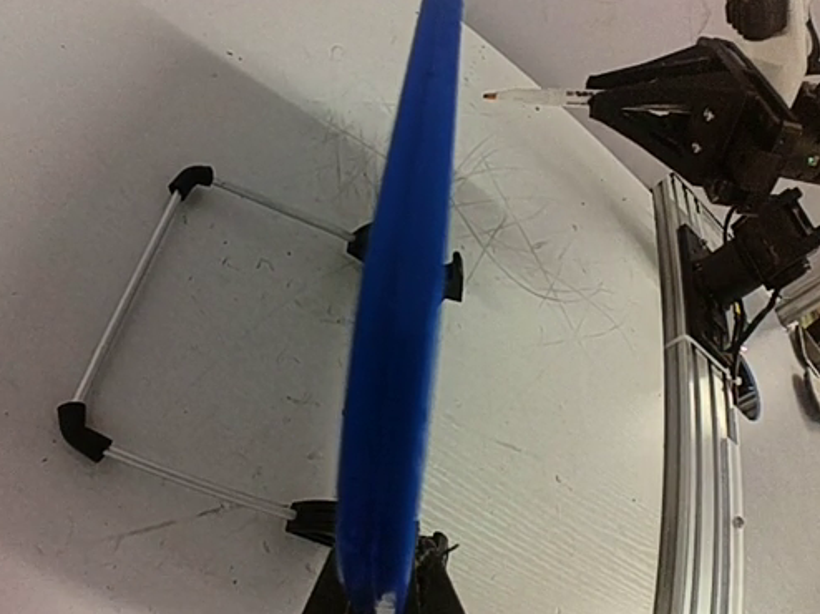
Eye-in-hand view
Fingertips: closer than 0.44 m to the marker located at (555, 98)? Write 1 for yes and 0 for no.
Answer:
1
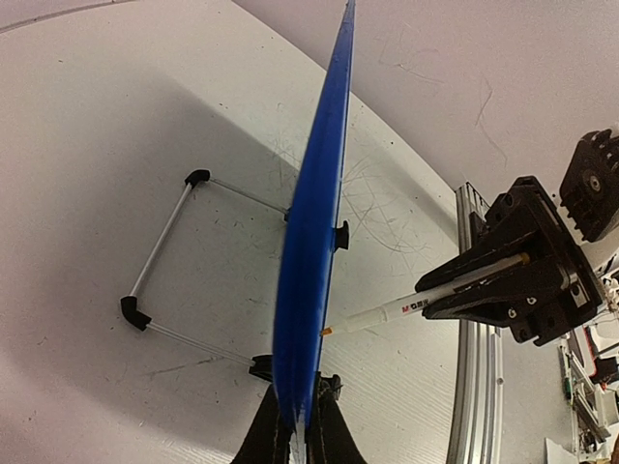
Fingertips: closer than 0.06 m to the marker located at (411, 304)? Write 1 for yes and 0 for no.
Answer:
0
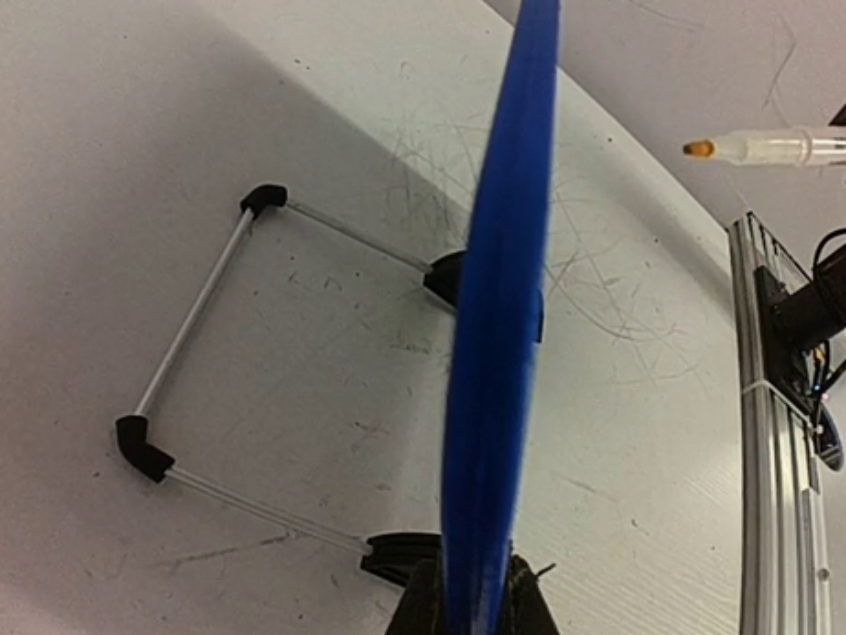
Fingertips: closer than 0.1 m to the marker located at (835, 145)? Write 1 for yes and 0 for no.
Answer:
0
